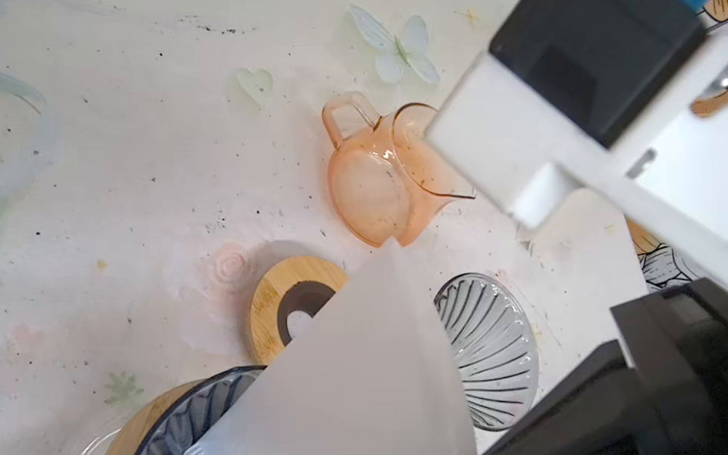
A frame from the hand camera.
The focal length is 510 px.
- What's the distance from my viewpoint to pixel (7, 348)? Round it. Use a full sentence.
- Along the camera's viewing axis, pixel (7, 348) is 0.29 m out.
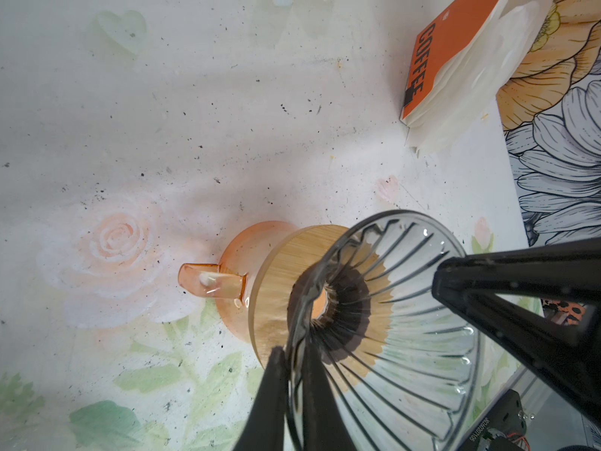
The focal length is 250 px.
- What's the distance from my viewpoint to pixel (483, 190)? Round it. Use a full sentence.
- Along the camera's viewing axis, pixel (483, 190) is 0.41 m out.
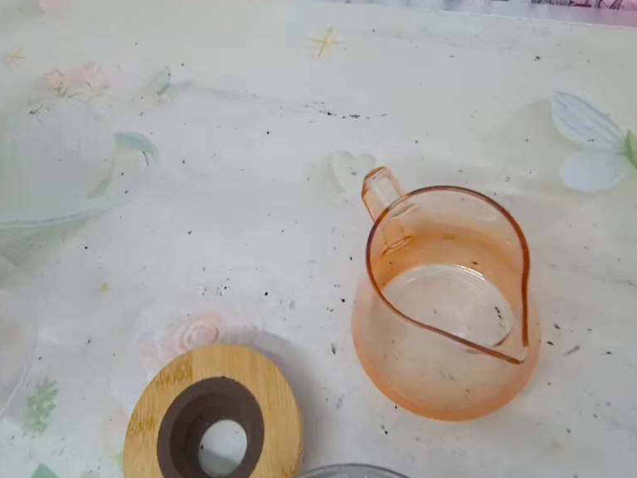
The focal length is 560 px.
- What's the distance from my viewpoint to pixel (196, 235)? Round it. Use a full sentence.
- Along the camera's viewing axis, pixel (196, 235) is 0.41 m out.
